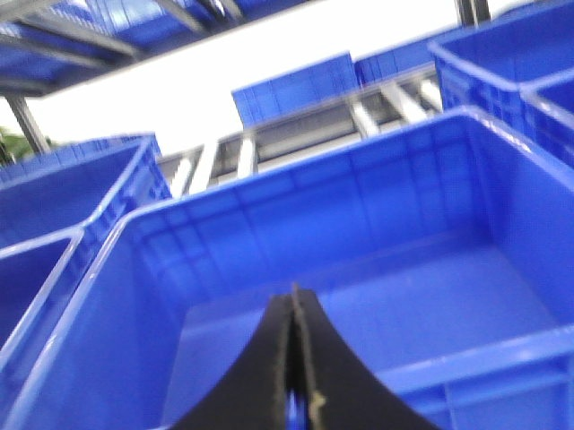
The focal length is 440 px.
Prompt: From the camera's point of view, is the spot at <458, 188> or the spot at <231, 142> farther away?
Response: The spot at <231, 142>

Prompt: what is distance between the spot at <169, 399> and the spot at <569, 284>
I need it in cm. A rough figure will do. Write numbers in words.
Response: Forty centimetres

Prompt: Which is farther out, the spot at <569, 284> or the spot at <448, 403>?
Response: The spot at <569, 284>

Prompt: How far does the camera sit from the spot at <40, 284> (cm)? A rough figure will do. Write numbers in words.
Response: Fifty-eight centimetres

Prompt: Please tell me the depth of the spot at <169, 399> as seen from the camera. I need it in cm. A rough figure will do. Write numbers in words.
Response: Forty-eight centimetres

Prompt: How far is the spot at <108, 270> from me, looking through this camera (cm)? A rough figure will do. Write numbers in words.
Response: Forty-six centimetres

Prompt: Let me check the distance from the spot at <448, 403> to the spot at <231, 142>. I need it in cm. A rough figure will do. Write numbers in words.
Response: One hundred two centimetres

